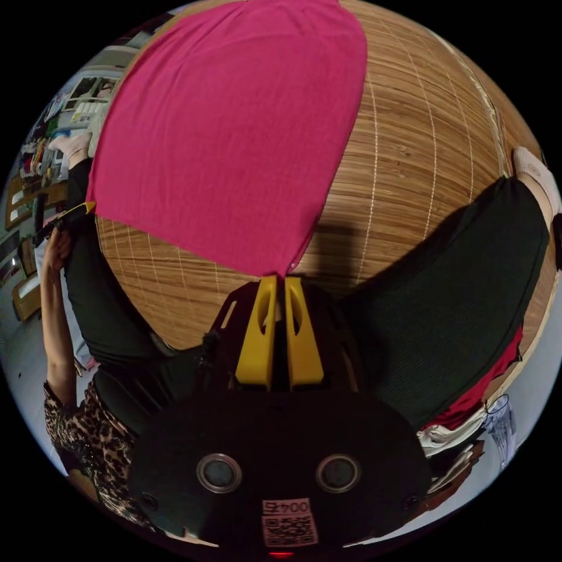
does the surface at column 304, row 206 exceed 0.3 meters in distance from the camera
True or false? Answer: False.
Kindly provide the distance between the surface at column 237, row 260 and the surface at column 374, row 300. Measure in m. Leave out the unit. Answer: 0.200
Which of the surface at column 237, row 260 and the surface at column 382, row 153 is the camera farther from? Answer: surface at column 237, row 260
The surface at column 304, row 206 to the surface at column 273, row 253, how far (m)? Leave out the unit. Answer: 0.073
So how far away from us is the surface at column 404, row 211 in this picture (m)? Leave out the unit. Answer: 0.154
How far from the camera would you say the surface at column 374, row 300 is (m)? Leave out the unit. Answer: 0.193
